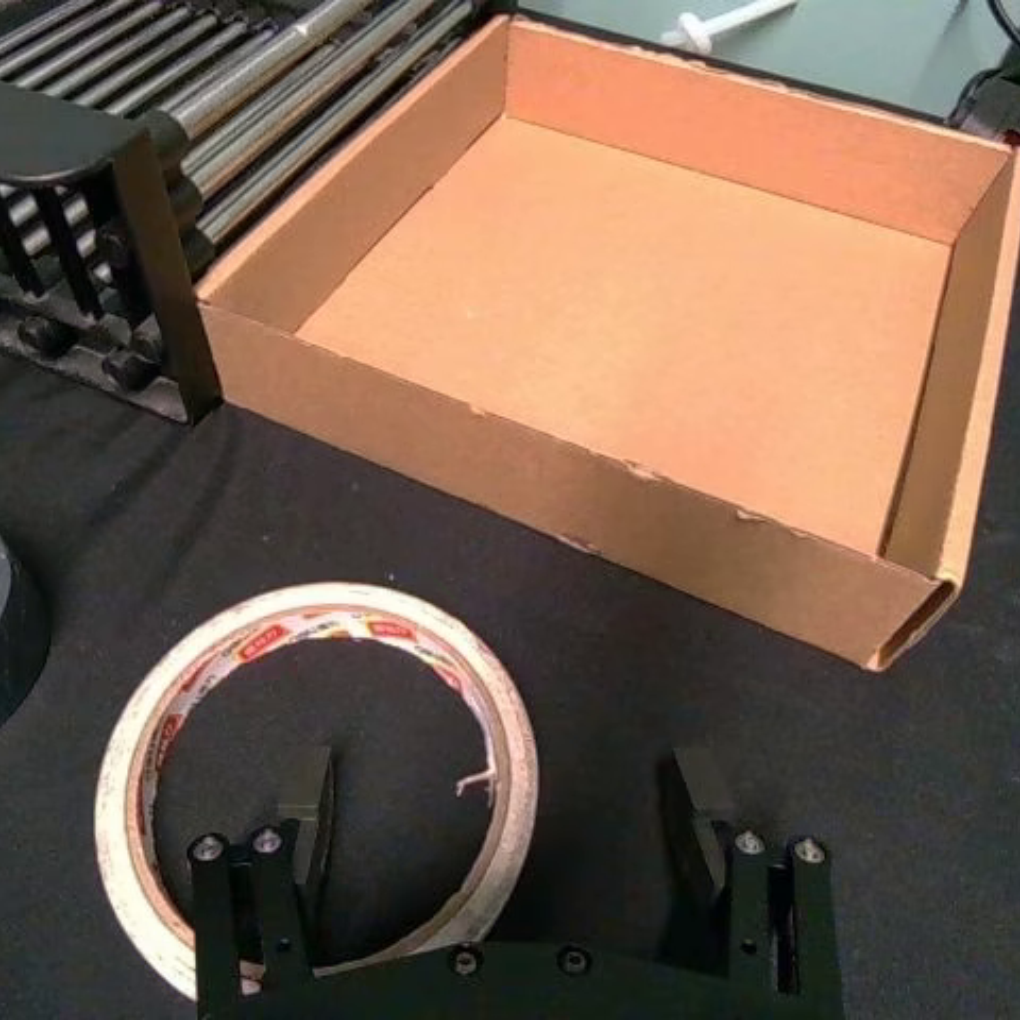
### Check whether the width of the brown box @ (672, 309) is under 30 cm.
Yes

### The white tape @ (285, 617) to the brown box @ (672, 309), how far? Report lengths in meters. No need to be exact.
Roughly 0.17 m

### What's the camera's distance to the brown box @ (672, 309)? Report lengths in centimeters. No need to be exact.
Roughly 28 cm

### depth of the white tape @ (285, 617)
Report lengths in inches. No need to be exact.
Roughly 8 in

